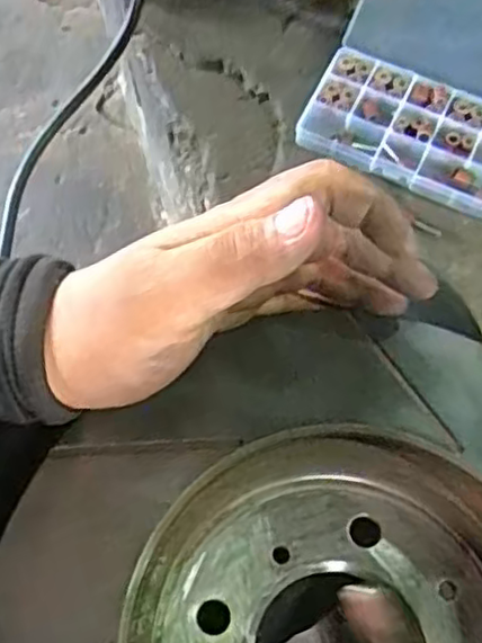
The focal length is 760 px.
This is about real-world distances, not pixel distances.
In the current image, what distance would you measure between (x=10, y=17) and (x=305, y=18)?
0.485 m

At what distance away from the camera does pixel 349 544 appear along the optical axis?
0.306 meters

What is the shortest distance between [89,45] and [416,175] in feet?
1.698

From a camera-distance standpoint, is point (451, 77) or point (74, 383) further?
point (451, 77)

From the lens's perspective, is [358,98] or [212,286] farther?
[358,98]

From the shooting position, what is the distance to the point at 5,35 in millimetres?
964

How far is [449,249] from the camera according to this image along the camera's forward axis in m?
0.591

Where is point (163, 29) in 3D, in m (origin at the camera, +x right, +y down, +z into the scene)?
(-0.068, -0.256, 0.674)

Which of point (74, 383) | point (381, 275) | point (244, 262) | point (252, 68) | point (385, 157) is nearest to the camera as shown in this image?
point (244, 262)

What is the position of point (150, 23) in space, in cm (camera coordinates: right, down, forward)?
(-8.0, -26.0, 67.0)

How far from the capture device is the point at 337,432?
29.2 cm

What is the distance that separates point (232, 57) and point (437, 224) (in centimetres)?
23.8

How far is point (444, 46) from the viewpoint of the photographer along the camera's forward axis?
650 mm

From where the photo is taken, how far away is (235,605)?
0.295m

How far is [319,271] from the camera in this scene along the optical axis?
0.296 m

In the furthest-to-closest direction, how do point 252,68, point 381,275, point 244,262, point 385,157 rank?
point 252,68, point 385,157, point 381,275, point 244,262

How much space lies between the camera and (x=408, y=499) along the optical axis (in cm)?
31.5

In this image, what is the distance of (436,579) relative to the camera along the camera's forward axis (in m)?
0.304

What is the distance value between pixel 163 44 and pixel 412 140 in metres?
0.236

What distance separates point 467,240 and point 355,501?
1.104ft

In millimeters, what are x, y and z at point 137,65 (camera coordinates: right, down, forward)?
(-91, -224, 673)

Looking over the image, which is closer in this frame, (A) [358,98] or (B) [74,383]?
(B) [74,383]
